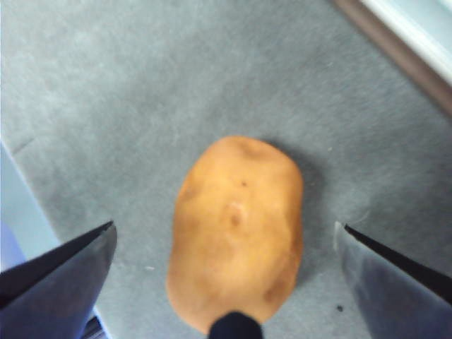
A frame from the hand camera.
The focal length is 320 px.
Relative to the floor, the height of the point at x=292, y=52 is 0 cm.
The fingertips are 5 cm off the floor.
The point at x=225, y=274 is 5 cm above the floor.
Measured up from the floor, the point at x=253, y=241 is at 6 cm.
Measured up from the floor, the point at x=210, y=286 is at 5 cm.
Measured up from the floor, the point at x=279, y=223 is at 5 cm.
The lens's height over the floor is 18 cm.
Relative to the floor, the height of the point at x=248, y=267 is 5 cm.
